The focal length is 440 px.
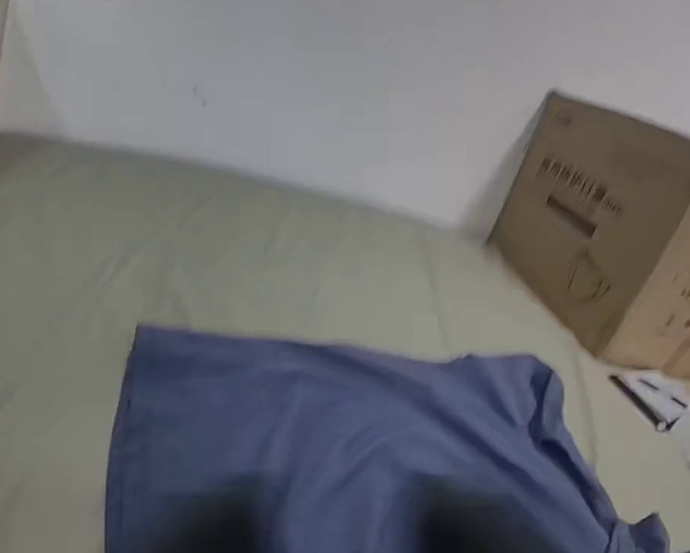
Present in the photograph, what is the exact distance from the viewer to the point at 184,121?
1.028 meters

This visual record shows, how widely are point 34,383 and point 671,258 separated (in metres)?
1.029

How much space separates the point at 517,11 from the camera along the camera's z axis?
1.011 m

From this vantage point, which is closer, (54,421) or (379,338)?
(54,421)

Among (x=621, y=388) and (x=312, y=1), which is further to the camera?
(x=312, y=1)

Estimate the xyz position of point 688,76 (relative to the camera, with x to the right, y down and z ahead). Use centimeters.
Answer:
(123.2, -73.0, 114.8)

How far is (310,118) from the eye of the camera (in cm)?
108.3

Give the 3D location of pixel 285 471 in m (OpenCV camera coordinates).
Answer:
(-0.050, 0.162, 0.338)

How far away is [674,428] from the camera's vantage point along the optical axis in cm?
64.9

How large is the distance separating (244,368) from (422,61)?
36.82 inches

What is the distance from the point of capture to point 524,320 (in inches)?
37.55

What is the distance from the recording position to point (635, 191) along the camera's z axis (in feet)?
2.575

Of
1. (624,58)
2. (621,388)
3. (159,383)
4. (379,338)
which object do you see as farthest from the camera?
(624,58)

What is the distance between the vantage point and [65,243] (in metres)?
0.627

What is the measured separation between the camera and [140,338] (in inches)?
18.79

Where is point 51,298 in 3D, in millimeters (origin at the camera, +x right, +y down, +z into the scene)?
(-391, 26, 496)

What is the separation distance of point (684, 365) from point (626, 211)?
1.428ft

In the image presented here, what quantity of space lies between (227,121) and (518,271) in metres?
0.872

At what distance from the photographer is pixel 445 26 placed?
3.332 ft

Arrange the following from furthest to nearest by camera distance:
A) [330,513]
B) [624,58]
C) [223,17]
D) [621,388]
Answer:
[624,58] > [223,17] > [621,388] > [330,513]

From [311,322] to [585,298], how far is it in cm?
62.8

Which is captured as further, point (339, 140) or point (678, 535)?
point (339, 140)

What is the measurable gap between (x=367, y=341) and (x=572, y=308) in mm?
545
